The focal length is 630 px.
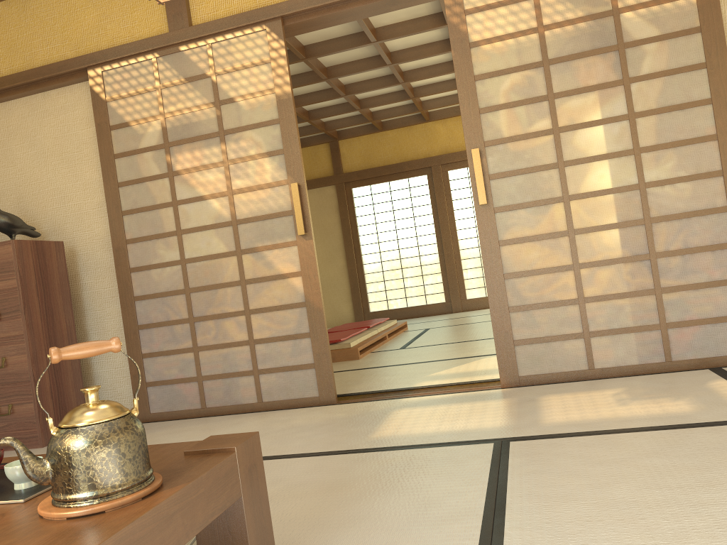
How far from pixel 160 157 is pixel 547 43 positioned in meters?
2.34

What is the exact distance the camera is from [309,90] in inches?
298

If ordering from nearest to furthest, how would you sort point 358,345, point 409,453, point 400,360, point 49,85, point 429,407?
point 409,453, point 429,407, point 49,85, point 400,360, point 358,345

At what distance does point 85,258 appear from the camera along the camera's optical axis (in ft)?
13.6

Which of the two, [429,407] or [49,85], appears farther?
[49,85]

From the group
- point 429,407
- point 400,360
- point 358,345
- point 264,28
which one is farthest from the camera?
point 358,345

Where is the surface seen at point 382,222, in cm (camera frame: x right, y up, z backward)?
(29, 77, -969)

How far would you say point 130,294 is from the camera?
3.94 metres

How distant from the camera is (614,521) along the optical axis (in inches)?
60.8

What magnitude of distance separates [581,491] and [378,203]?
26.6ft

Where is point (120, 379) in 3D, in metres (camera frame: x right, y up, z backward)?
(-1.58, -0.69, -4.09)

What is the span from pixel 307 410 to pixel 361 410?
38 cm

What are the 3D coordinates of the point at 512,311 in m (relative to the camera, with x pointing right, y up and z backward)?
(0.80, -0.21, -3.38)

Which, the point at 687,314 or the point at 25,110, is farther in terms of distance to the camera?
the point at 25,110

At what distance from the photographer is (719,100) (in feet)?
10.2

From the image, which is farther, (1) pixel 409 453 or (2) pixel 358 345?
(2) pixel 358 345

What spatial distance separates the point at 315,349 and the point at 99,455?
8.34ft

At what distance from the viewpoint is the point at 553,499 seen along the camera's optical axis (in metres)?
1.74

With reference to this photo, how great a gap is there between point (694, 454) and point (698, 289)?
1469 millimetres

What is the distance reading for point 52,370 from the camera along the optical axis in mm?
3713

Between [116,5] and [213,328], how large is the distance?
7.13 ft

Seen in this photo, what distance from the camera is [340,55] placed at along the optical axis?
657 cm

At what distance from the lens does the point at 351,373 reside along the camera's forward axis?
4701 millimetres
